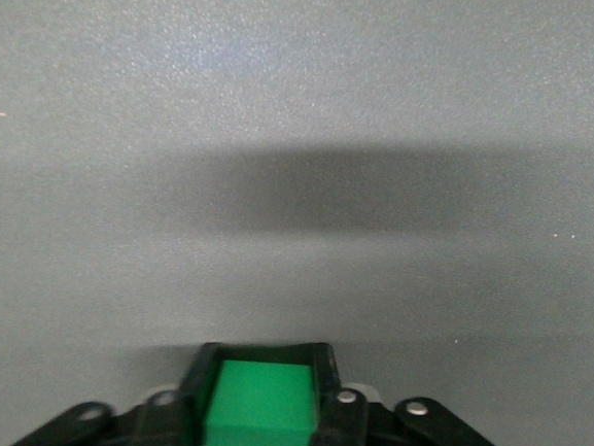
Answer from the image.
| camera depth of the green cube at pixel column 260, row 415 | 12 cm |
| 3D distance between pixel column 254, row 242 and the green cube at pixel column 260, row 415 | 6 cm |
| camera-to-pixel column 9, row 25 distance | 12 cm |
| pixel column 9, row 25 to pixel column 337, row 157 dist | 11 cm |
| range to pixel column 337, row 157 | 13 cm |
